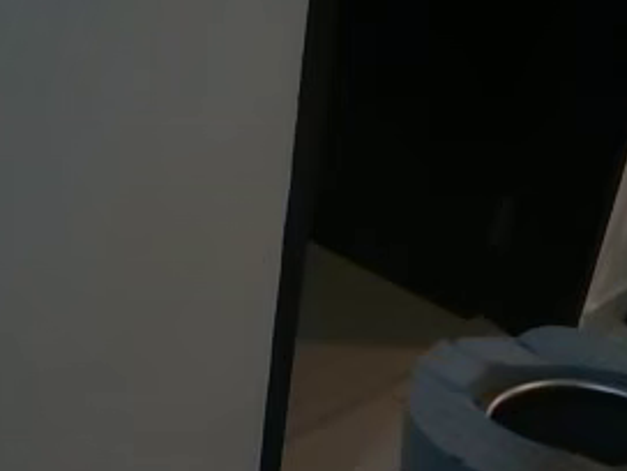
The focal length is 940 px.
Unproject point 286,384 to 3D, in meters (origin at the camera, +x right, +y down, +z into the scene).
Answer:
(-0.025, 0.147, 0.912)

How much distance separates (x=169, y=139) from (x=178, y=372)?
211mm

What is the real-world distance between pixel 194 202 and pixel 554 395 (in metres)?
0.668

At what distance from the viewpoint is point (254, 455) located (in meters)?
0.922

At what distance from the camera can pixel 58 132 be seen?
611mm

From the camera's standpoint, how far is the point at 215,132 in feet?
2.360

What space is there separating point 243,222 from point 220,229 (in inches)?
0.96

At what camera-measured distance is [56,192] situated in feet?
2.059

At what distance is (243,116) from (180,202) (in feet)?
0.266

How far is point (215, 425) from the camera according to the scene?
33.68 inches

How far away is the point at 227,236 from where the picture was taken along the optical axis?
0.773 m

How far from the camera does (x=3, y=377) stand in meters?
0.649

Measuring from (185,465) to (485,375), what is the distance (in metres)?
0.805

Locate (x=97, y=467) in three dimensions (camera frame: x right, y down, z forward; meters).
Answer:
(-0.173, 0.189, 0.758)

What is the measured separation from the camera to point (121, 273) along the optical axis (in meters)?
0.700

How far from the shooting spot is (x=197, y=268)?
0.762 meters

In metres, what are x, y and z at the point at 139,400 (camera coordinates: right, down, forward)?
(-0.140, 0.136, 0.767)
